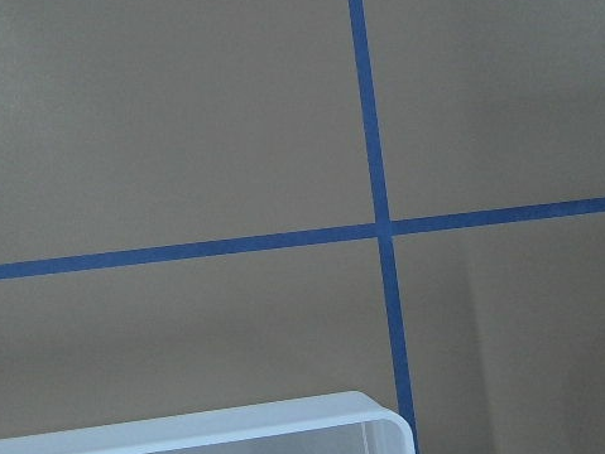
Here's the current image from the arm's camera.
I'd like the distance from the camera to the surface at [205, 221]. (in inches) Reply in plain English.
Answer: The estimated depth of the surface at [205, 221] from the camera is 15.7 in.
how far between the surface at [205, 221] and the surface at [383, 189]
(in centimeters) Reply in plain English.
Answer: Measured point to point, the surface at [205, 221] and the surface at [383, 189] are 12.3 cm apart.
